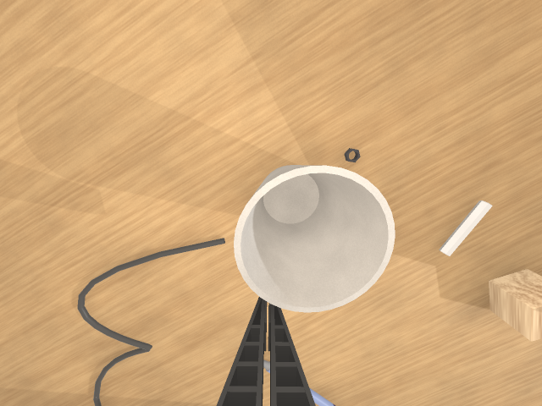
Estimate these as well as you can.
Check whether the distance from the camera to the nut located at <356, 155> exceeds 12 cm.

yes

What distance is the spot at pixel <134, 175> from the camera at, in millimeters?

171 mm from the camera.

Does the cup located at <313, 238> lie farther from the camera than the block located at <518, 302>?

no

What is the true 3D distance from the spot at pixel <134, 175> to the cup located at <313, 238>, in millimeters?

Best guess: 142 mm.

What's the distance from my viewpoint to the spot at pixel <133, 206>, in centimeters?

Maybe 17.8 cm.

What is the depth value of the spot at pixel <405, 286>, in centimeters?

Approximately 21.2 cm.

